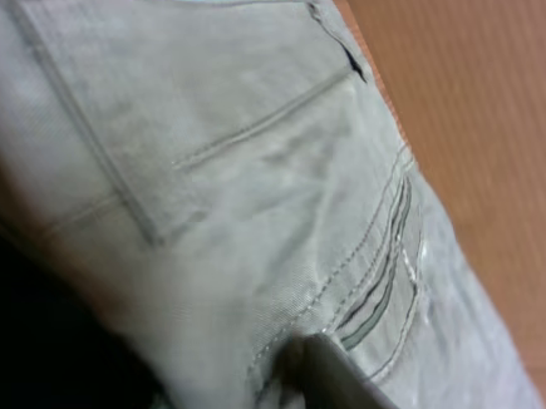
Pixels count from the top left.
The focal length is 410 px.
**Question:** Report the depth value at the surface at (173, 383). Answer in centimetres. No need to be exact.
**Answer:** around 8 centimetres

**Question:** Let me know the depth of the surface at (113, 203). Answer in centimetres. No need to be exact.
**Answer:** around 10 centimetres

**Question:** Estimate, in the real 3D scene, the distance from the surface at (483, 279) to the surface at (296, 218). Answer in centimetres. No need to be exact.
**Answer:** around 30 centimetres

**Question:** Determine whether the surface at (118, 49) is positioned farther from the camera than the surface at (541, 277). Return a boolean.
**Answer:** false

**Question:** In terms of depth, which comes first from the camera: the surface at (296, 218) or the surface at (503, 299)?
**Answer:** the surface at (296, 218)

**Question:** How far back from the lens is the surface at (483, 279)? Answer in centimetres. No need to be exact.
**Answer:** around 37 centimetres

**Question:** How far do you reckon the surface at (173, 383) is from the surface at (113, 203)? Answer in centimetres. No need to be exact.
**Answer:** around 5 centimetres

